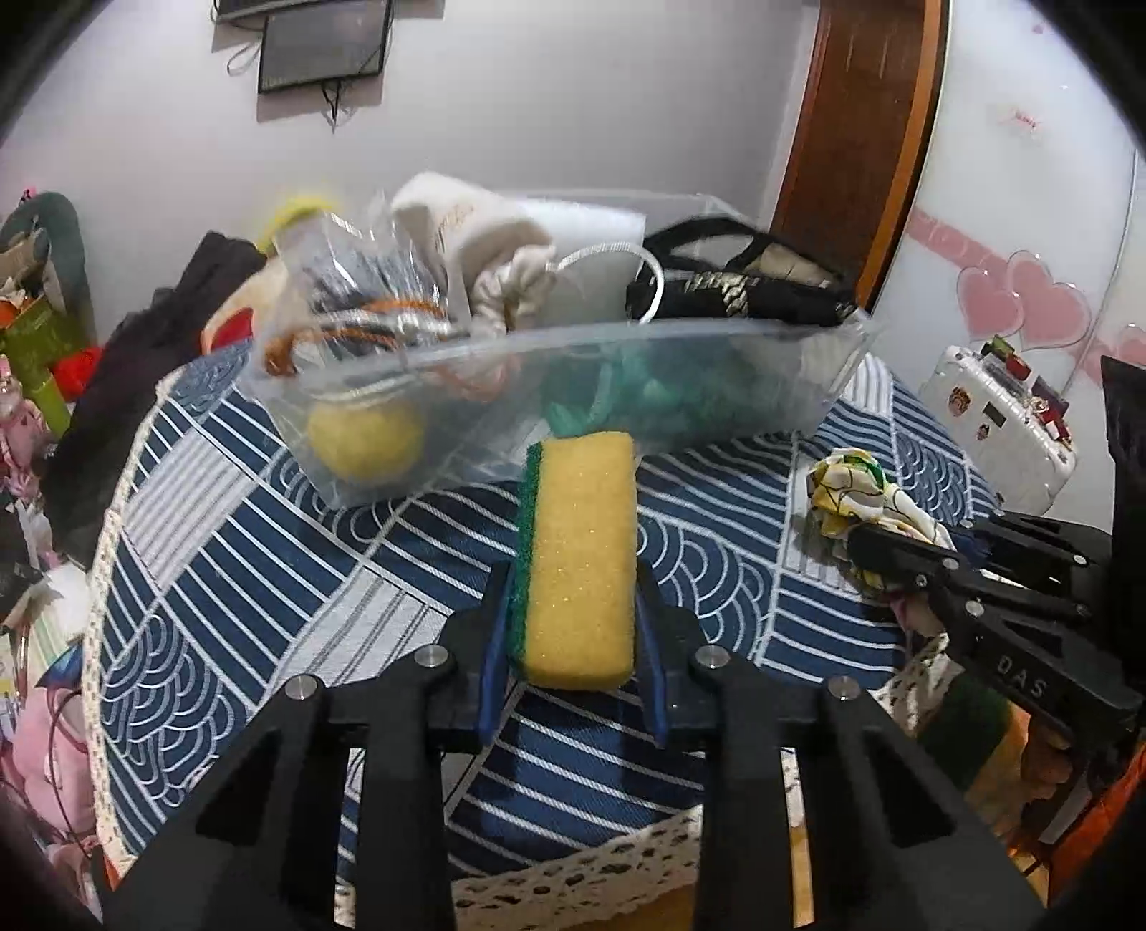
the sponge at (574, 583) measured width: 3.0 centimetres.
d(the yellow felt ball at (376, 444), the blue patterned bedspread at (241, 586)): 8.3 centimetres.
